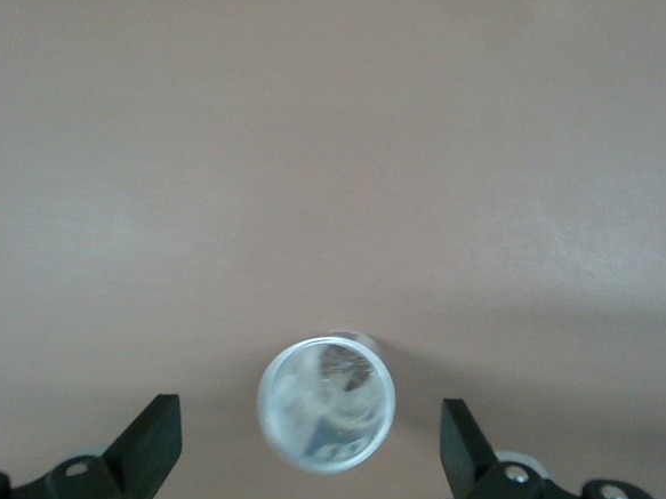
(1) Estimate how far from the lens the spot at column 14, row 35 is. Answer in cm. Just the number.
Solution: 54.9
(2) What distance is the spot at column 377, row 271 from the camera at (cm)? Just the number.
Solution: 47.0
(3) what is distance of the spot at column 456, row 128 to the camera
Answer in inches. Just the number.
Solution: 19.1
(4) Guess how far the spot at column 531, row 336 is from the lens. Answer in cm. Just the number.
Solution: 44.7
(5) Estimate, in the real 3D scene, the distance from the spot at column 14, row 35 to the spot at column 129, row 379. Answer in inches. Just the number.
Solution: 17.5
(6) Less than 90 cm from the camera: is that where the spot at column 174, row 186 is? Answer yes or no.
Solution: Yes.
